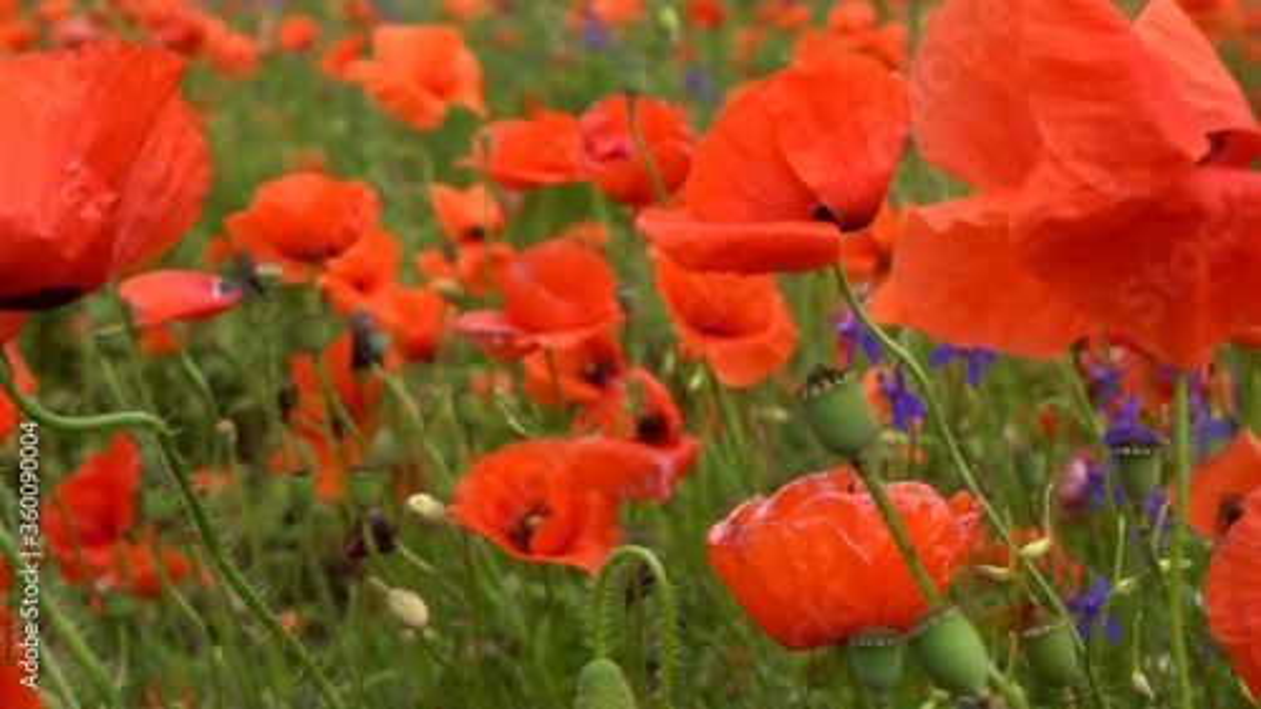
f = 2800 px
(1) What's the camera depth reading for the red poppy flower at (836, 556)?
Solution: About 59.3 cm.
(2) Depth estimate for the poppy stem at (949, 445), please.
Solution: About 60.0 cm.
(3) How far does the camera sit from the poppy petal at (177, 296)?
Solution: About 95.4 cm.
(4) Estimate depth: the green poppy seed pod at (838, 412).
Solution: About 56.7 cm.
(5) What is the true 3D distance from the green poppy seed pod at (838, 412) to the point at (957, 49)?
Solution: About 7.8 cm.
